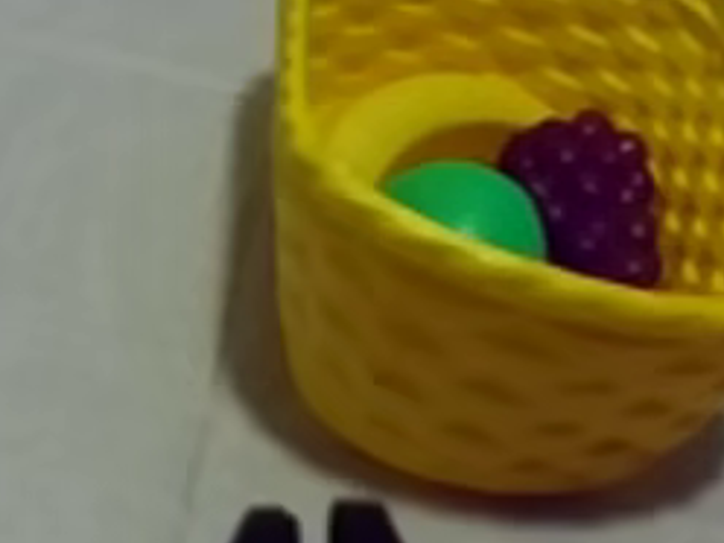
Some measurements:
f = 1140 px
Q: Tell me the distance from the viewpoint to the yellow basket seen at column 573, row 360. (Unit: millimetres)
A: 280 mm
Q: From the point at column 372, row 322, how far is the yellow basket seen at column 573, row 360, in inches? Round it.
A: 2 in
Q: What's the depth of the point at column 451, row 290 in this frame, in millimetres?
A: 268 mm
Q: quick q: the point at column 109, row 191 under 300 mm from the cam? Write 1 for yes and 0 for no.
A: 0
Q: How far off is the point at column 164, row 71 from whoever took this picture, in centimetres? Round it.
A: 45 cm
